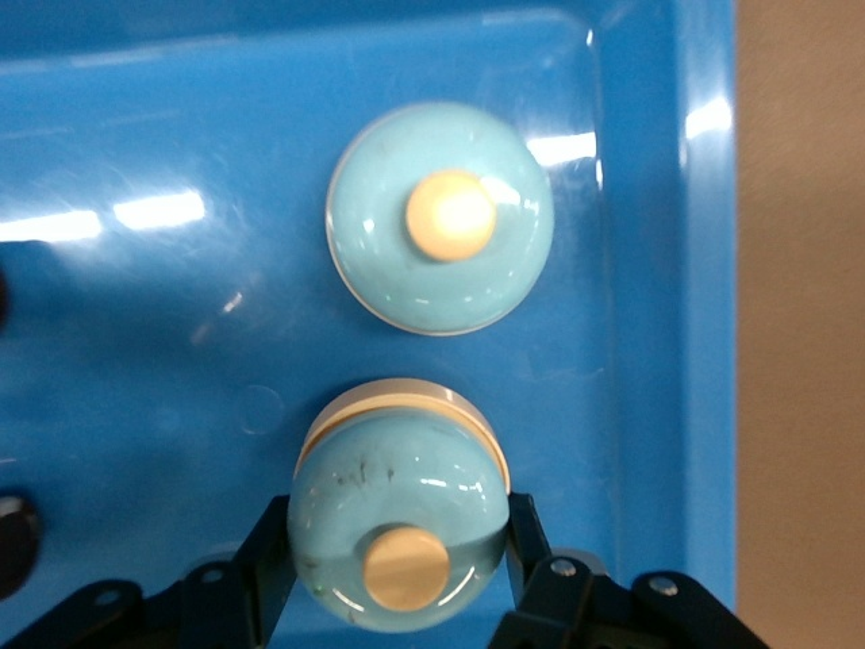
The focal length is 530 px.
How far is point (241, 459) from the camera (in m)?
0.169
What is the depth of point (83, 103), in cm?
14.7
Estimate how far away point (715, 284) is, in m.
0.135
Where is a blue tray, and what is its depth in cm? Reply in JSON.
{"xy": [176, 345], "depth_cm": 16.1}
